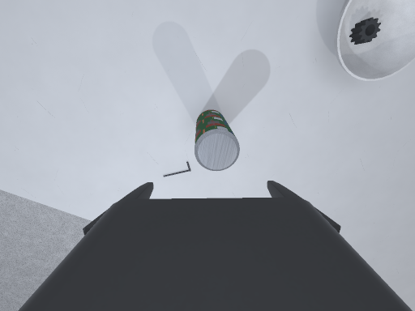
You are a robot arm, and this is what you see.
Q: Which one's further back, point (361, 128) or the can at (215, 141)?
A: Point (361, 128)
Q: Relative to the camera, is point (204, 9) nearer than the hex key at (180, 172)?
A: Yep
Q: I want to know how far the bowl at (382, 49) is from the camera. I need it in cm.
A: About 28.0 centimetres
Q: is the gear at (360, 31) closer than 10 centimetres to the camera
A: Nope
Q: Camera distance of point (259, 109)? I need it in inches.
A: About 12.5 inches
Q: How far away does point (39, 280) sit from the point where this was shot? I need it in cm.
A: About 138.6 centimetres
